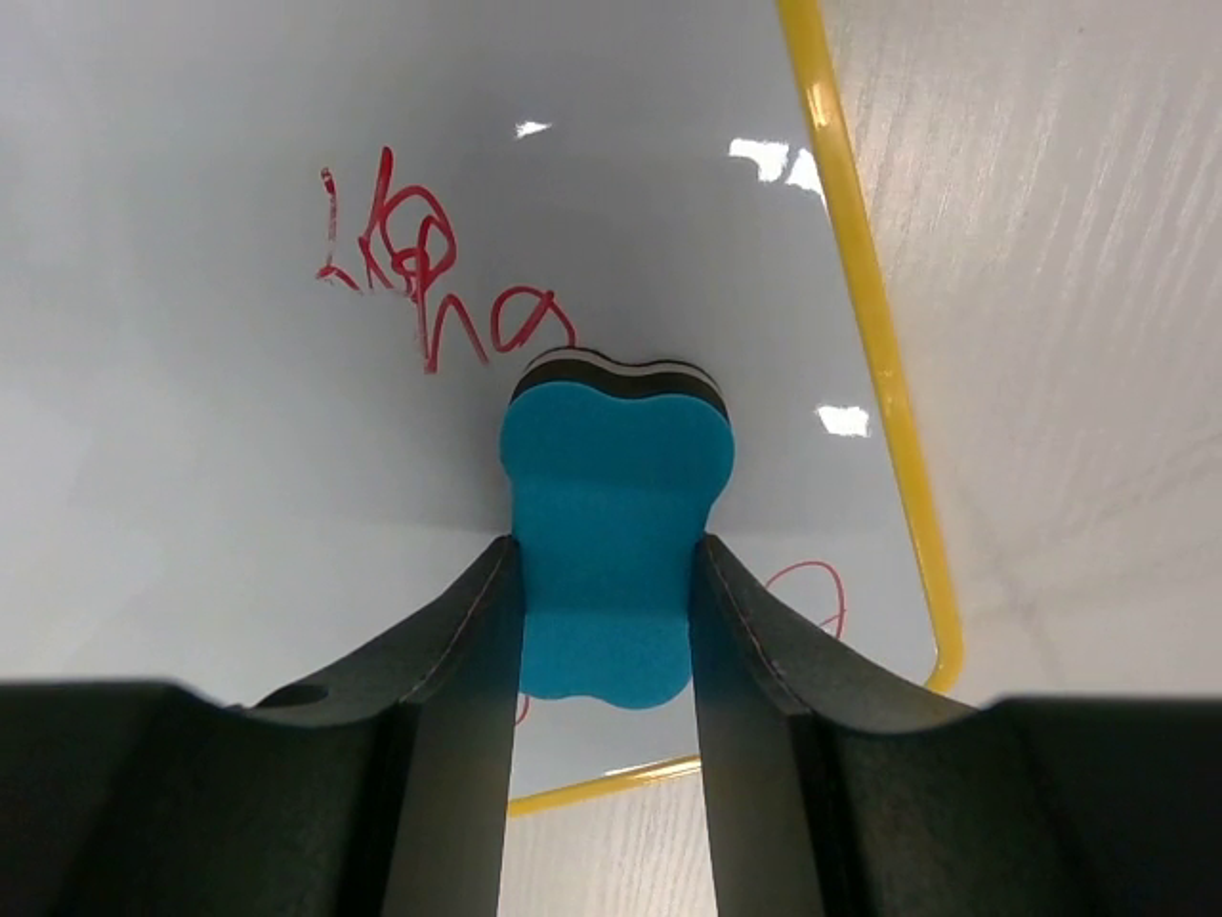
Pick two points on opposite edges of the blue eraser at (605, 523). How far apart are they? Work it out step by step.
Physical size ≈ 7.1 cm
Edge pixels: (580, 697), (629, 366)
Apparent size = √((629 - 580)² + (697 - 366)²) = 335 px
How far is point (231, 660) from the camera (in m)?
0.186
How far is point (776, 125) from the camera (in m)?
0.126
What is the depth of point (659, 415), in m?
0.134
